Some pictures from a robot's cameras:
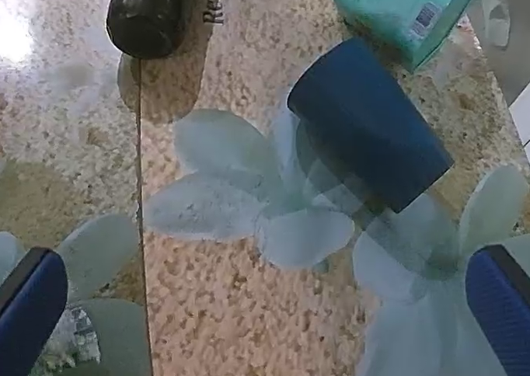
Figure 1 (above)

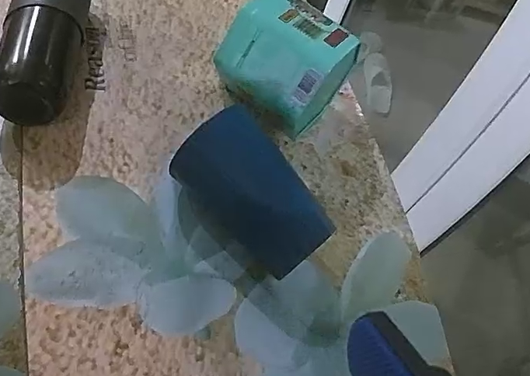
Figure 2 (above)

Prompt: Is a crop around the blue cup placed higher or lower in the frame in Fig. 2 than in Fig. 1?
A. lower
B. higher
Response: A. lower

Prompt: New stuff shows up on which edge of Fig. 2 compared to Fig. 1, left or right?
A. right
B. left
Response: A. right

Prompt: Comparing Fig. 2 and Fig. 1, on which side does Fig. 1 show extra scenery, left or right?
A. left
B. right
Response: A. left

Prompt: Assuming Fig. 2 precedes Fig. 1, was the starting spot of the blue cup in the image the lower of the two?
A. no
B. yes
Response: B. yes

